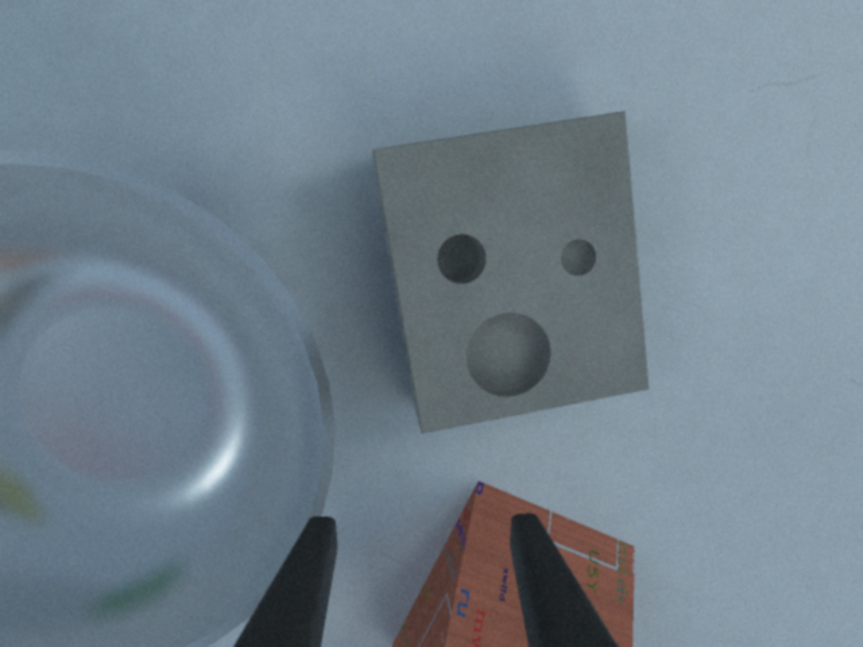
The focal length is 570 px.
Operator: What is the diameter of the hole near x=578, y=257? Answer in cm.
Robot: 1.1
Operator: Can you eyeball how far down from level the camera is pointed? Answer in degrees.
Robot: 78
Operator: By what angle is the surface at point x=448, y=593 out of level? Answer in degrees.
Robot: 89
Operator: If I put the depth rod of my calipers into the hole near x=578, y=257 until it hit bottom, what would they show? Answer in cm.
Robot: 0.4
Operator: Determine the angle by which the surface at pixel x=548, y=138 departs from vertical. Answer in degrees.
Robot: 90
